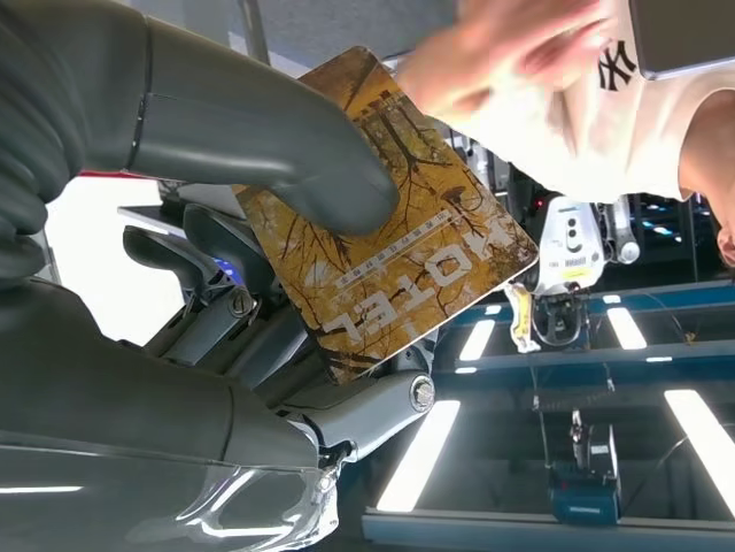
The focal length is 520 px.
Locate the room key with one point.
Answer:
(388,220)

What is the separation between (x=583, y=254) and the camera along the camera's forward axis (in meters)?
1.912

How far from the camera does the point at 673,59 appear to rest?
221 millimetres

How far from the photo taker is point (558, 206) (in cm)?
189.6

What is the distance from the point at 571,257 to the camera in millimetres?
1911
